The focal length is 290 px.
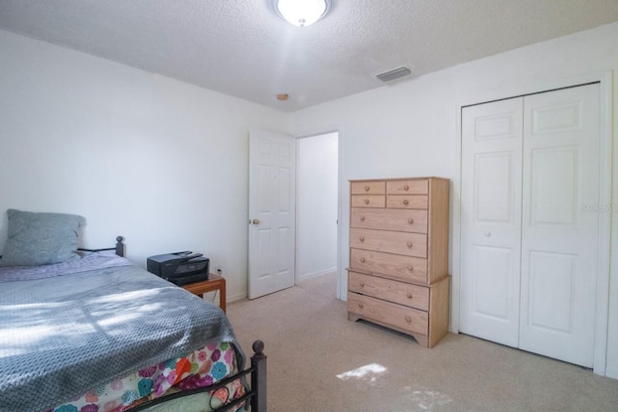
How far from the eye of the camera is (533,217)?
7.57 feet

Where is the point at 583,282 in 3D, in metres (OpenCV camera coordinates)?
(2.00, 0.56, 2.11)

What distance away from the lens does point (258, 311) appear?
3.15m

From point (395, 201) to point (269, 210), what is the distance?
1.72m

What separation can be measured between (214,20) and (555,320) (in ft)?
11.0

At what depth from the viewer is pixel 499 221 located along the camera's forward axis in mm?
2462

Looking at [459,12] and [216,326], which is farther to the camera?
[459,12]

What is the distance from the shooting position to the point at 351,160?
3428 millimetres

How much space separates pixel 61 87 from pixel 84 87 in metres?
0.16

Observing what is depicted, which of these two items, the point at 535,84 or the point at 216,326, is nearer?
the point at 216,326

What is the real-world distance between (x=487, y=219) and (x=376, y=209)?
950 mm

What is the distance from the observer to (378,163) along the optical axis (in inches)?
126

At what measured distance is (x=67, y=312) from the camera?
1.26m

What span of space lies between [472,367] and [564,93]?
7.08 feet

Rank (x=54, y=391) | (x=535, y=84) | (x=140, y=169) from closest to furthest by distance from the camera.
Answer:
1. (x=54, y=391)
2. (x=535, y=84)
3. (x=140, y=169)

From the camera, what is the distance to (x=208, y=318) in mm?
1278

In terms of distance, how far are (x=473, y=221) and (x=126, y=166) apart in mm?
3226

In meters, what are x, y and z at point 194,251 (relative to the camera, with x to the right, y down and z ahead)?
(-1.27, 0.51, 3.16)

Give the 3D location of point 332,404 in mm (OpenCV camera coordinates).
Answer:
(140, 1200, 1728)

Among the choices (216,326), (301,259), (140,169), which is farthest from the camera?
(301,259)

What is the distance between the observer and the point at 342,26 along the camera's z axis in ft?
6.76

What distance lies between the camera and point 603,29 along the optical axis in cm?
204

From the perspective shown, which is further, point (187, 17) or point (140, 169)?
point (140, 169)
